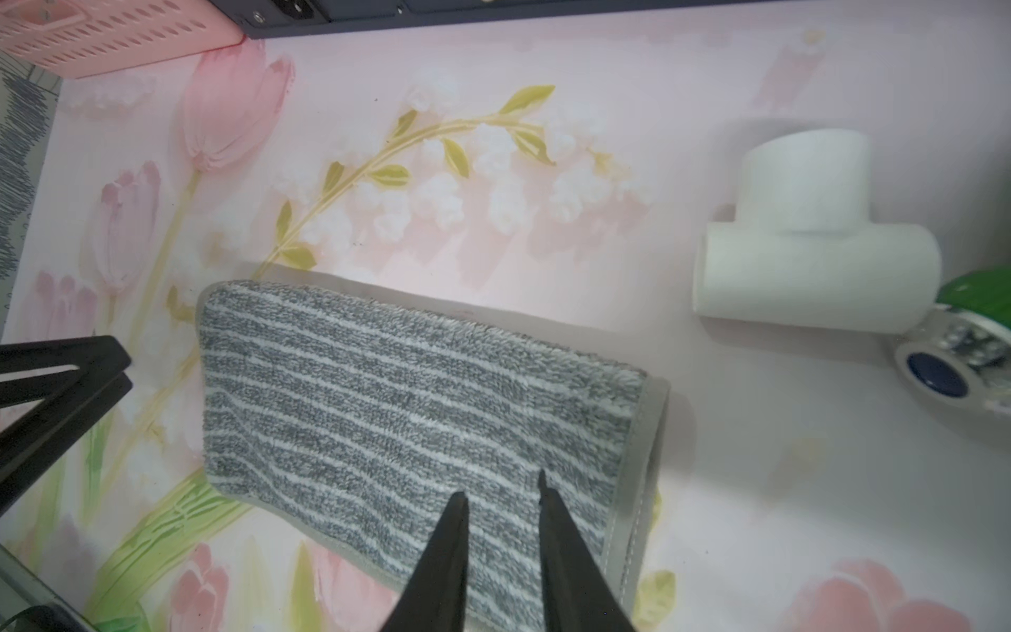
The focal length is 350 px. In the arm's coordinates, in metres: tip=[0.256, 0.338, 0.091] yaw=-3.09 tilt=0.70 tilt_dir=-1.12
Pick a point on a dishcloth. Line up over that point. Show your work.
Dishcloth: pixel (374, 406)
Spot straight below the gripper: (546, 461)
Gap right in the image ~ -0.092 m
Gap up in the image ~ 0.018 m
Image right, in the arm's axes = (cos(yaw), sin(yaw)) = (cos(-3.09), sin(-3.09)) = (-0.999, -0.052)
Image up, in the arm's axes = (-sin(yaw), cos(yaw)) = (0.052, -0.999)
Move = gap right * image right + gap up * image up = -0.092 * (-0.999, -0.052) + 0.018 * (0.052, -0.999) = (0.093, -0.013) m
Goal = tip + move = (0.256, 0.338) + (0.093, -0.013) = (0.349, 0.325) m
Distance to move = sqrt(0.093**2 + (-0.013)**2) = 0.094 m
Lined up to begin with (within 0.02 m)? 0.094 >= 0.02, so no
